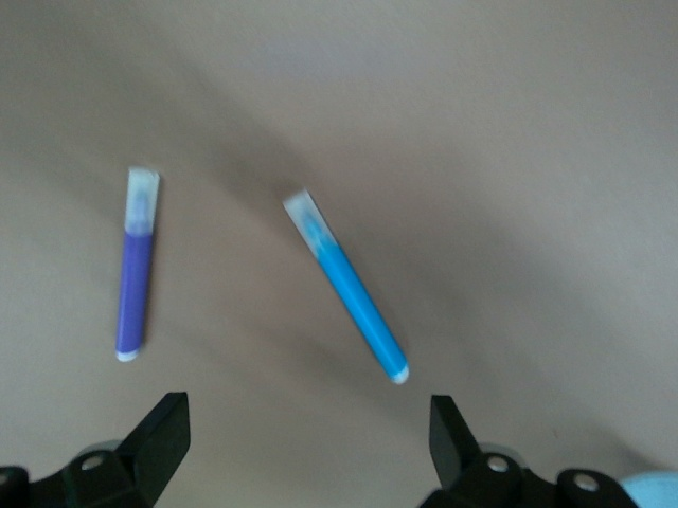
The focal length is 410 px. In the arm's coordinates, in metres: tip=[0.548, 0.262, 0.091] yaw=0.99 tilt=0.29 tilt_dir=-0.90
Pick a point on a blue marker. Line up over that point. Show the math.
Blue marker: at (350, 291)
Going straight down, the gripper lands at: (336, 293)
Gap right in the image: about 0.009 m
Gap up in the image: about 0.006 m
Image right, in the arm's axes = (cos(yaw), sin(yaw)) = (cos(0.99), sin(0.99)) = (0.549, 0.836)
Image up, in the arm's axes = (-sin(yaw), cos(yaw)) = (-0.836, 0.549)
Move = gap right * image right + gap up * image up = 0.009 * (0.549, 0.836) + 0.006 * (-0.836, 0.549) = (0.000, 0.011) m
Target = tip + move = (0.548, 0.262) + (0.000, 0.011) = (0.548, 0.273) m
Length of the move = sqrt(0.000^2 + 0.011^2) = 0.011 m
Lined up before the move (within 0.02 m)? 0.011 < 0.02, so yes
